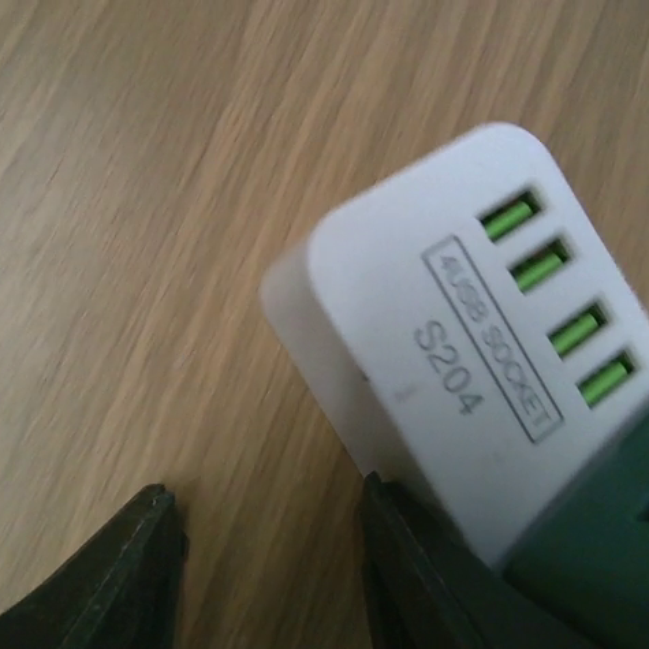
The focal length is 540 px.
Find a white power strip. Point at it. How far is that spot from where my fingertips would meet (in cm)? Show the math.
Where the fingertips would meet: pixel (271, 513), depth ≈ 9.6 cm
White power strip: pixel (462, 385), depth ≈ 8.0 cm
Ahead = object depth - fingertip depth = 8.0 - 9.6 = -1.6 cm
Right of the fingertips ≈ 2.9 cm
Down from the fingertips ≈ -2.5 cm
Distance = sqrt(ahead^2 + right^2 + down^2) = sqrt((-1.6)^2 + 2.9^2 + (-2.5)^2) = 4.1 cm
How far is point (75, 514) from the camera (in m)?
0.09
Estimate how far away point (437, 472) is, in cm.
7.8
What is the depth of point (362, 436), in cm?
9.3
